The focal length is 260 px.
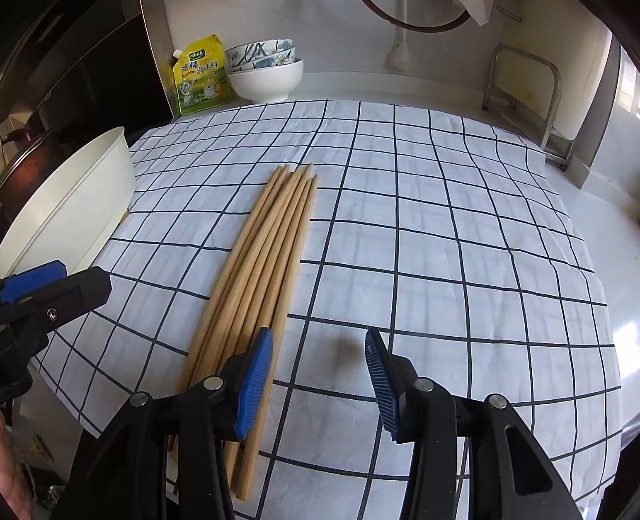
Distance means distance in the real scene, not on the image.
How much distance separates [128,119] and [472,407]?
0.719 meters

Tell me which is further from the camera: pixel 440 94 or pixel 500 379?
pixel 440 94

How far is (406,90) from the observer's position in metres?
0.405

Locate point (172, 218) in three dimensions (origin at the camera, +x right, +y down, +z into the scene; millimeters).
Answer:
(-135, -40, 204)

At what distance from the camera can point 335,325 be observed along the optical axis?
0.442 ft

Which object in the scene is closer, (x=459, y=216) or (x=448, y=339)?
(x=448, y=339)

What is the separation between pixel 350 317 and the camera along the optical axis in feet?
0.449

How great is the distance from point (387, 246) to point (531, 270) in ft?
0.389

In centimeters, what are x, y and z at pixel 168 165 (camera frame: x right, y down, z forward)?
(-20.1, -13.0, 28.0)

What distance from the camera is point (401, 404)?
0.066 metres

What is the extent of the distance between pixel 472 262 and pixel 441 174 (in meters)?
0.108

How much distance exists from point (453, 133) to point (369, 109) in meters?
0.113

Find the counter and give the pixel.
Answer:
(616,251)

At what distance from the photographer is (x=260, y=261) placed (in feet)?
0.510

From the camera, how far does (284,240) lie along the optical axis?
16.9cm

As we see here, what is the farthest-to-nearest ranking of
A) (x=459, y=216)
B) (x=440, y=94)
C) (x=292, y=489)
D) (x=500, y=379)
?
1. (x=440, y=94)
2. (x=459, y=216)
3. (x=500, y=379)
4. (x=292, y=489)

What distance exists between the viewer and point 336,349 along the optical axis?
0.413 feet

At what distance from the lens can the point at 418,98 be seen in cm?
39.4
